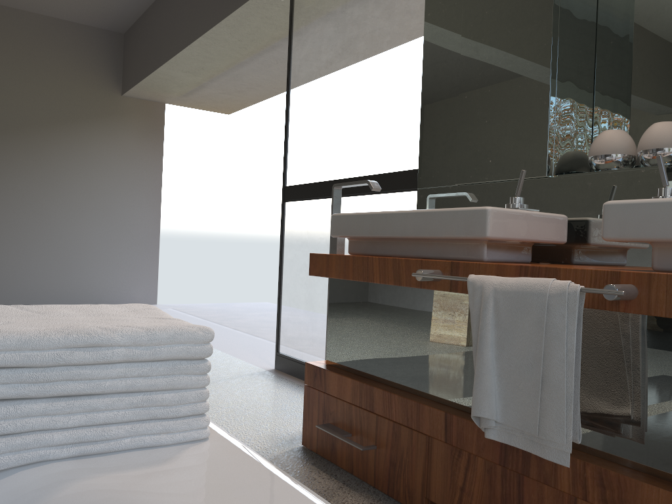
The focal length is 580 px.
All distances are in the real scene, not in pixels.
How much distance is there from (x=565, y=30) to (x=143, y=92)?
5260 millimetres

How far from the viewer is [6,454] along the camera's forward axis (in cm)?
56

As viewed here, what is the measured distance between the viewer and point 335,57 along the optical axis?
30.3ft

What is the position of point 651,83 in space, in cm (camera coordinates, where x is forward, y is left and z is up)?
(181, -98, 50)

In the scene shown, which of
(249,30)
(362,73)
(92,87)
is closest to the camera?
(249,30)

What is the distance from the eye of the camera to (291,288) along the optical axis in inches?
232

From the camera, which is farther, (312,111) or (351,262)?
(312,111)

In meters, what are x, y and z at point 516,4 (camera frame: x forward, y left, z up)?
(1.95, -0.61, 0.81)

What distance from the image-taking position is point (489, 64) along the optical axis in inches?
80.4

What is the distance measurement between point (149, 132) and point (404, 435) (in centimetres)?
575

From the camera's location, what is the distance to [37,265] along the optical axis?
5.99m

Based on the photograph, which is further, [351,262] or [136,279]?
[136,279]

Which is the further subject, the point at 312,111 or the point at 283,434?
the point at 312,111

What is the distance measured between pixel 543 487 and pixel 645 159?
0.94 metres

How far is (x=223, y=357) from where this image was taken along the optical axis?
3735 millimetres

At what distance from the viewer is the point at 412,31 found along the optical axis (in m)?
8.42

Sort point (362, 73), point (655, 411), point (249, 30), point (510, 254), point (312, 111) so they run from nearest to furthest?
point (655, 411)
point (510, 254)
point (249, 30)
point (362, 73)
point (312, 111)

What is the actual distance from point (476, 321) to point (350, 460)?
79 centimetres

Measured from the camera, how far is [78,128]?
6185mm

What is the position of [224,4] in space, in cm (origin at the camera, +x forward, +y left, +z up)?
(411, 78, 171)

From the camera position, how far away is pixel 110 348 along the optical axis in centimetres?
60

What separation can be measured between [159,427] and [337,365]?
1.45m

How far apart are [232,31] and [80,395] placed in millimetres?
4150
